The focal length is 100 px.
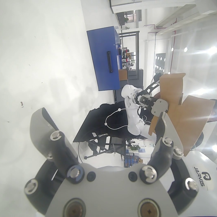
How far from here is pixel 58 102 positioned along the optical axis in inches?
12.17

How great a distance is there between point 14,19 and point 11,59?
86 mm

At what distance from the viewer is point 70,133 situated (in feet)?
1.20

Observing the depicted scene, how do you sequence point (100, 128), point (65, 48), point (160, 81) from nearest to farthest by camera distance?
point (160, 81) → point (65, 48) → point (100, 128)

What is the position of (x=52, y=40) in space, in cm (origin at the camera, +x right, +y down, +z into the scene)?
(-17.1, -20.7, 29.3)

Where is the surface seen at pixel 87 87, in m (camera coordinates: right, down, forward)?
(-0.114, -0.112, 0.532)

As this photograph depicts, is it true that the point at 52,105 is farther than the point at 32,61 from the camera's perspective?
Yes

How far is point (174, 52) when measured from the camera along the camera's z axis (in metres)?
5.79

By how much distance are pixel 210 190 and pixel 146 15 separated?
26.226ft

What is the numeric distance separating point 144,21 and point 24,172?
823.0 centimetres

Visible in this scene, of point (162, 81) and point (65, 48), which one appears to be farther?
point (65, 48)

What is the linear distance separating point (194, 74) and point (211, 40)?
152.7 centimetres

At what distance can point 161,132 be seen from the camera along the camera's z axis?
10.1 cm

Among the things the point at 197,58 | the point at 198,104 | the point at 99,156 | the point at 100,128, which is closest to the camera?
the point at 198,104

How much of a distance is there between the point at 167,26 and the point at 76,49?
27.148 ft

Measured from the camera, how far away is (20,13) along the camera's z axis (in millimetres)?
191

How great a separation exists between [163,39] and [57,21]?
8.09 metres

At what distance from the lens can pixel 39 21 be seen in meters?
0.24

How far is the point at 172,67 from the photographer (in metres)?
5.89

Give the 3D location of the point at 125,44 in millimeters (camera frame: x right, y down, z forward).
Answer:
(926, -3625, 5390)

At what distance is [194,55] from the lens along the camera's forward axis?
4385 millimetres

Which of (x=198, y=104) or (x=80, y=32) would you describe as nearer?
(x=198, y=104)

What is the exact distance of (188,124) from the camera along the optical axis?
23.7 cm
